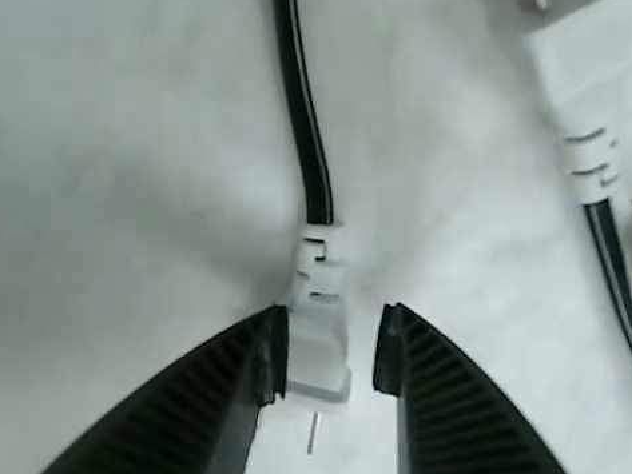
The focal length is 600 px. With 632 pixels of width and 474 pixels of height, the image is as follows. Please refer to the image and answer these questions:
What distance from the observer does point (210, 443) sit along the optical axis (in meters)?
0.091

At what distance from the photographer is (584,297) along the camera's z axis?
141mm

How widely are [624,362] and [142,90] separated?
129 millimetres

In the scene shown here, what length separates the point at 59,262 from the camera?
0.431 ft

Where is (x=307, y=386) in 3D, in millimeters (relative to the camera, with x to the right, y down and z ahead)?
(-2, 35, 138)

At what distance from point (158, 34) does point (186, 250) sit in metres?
0.044

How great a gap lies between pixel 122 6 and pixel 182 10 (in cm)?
1.1

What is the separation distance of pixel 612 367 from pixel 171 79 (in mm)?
124

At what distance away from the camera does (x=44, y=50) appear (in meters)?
0.113

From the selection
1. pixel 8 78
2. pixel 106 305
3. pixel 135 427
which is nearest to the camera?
pixel 135 427

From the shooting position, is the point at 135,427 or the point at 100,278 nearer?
the point at 135,427

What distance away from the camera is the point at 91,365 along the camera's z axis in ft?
0.471

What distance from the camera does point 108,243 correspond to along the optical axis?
13.0 centimetres

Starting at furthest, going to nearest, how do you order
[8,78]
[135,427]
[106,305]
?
[106,305] > [8,78] > [135,427]

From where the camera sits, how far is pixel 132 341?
14.1 centimetres

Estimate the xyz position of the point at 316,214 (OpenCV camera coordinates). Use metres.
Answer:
(0.000, -0.005, 0.129)

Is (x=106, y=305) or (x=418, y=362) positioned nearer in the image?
(x=418, y=362)

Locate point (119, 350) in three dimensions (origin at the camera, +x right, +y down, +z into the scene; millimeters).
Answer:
(-46, 27, 142)

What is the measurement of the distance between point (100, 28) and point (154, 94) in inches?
0.57

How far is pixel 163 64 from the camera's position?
115 mm

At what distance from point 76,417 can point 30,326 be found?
0.092ft

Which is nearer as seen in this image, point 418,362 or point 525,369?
point 418,362

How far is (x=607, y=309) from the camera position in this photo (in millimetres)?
142
